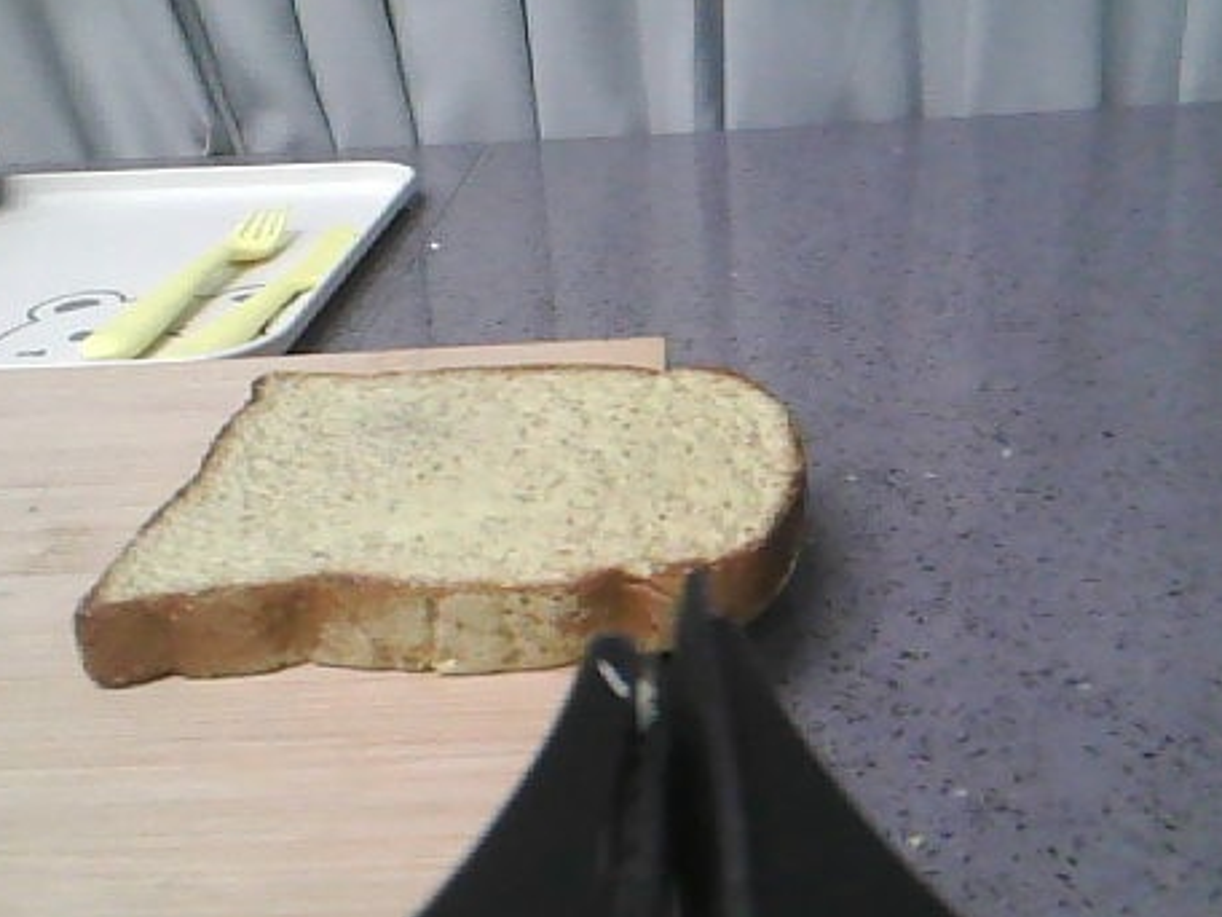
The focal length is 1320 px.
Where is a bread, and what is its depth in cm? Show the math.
Location: (470, 521)
Edge pixels: (137, 531), (801, 507)
Size in the image = sqrt((801 - 137)^2 + (531 - 507)^2) = 664 px
Real size ≈ 14.1 cm
Distance = focal length * real size / size in the image = 1320 * 14.1 / 664 = 28.0 cm
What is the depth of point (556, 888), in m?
0.075
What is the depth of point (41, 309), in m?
0.520
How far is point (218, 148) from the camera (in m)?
0.779
